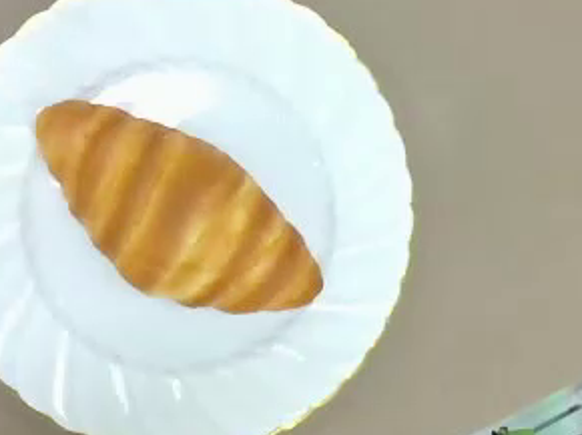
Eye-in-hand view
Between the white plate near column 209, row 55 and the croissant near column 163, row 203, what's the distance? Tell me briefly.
Just about 8.3 cm.
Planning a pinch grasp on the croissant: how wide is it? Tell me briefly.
Just about 7.0 cm.
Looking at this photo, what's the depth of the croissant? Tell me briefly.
I'd estimate 30.8 cm.
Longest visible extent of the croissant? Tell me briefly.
Looks like 12.7 cm.
